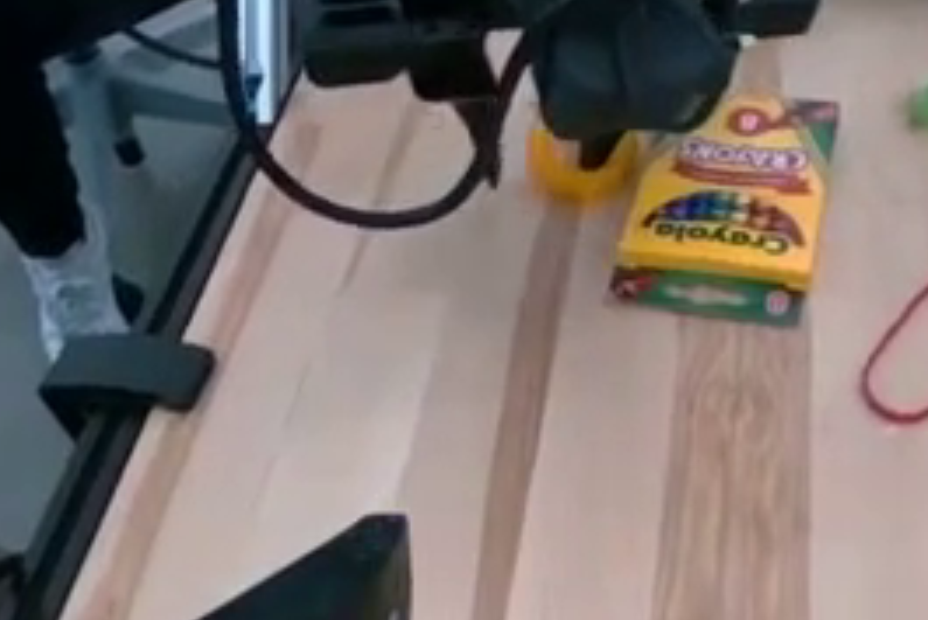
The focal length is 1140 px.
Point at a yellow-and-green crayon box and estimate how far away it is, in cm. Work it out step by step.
Location: (716, 250)
Endpoints: (640, 190), (820, 217)
Size in the image = √((820 - 640)² + (217 - 190)²) = 182 px
Actual size ≈ 6.9 cm
Depth = focal length · actual size / size in the image = 1140 · 6.9 / 182 = 43.2 cm
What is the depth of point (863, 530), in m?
0.350
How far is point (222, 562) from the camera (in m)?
0.363
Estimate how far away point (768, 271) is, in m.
0.411
